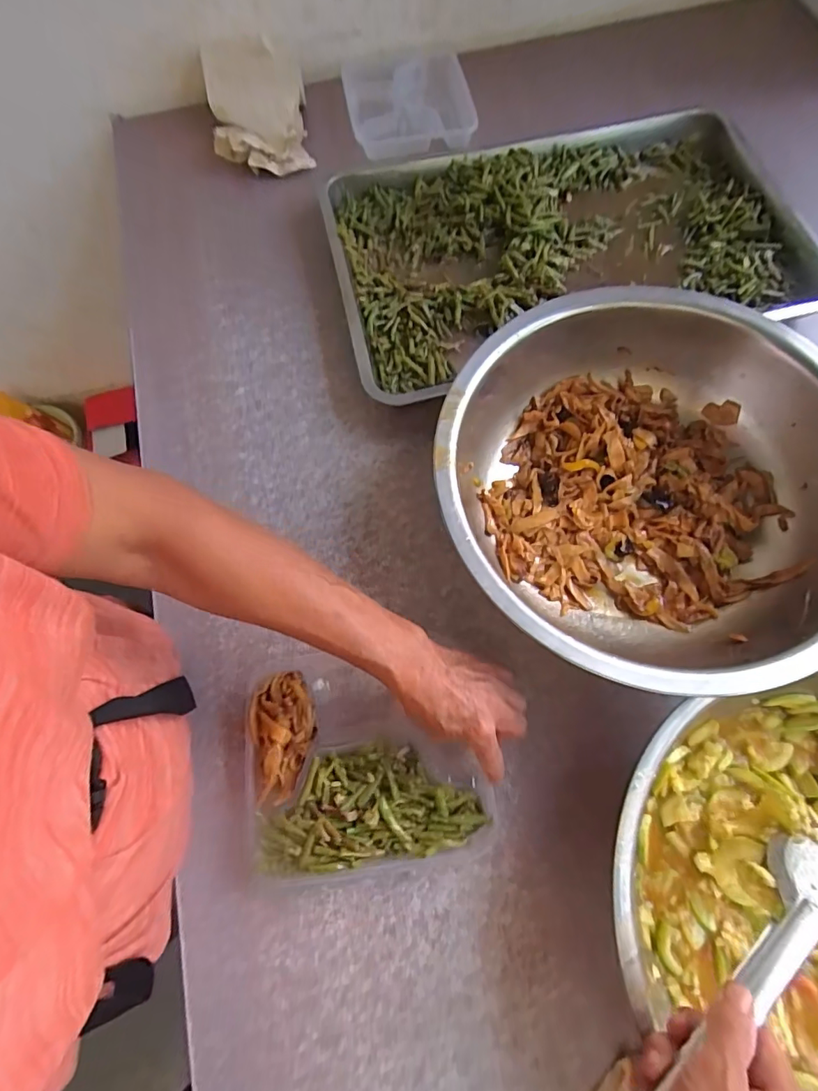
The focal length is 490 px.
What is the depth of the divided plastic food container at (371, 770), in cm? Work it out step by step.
Edge pixels: (248, 790), (493, 790)
Physical span ≈ 22.3 cm
Apparent span = 493 − 248 = 245 px
Depth = focal length × physical span / apparent span = 490 × 22.3 / 245 = 44.6 cm
